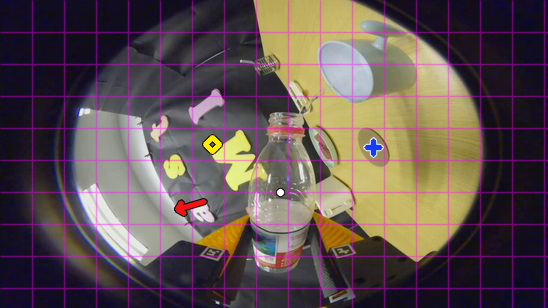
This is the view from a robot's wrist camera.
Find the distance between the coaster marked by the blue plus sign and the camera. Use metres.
~0.284 meters

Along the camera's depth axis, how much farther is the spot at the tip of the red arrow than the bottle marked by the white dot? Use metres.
~1.008 meters

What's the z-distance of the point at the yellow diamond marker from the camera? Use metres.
~0.886 meters

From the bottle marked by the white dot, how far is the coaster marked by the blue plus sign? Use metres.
~0.303 meters

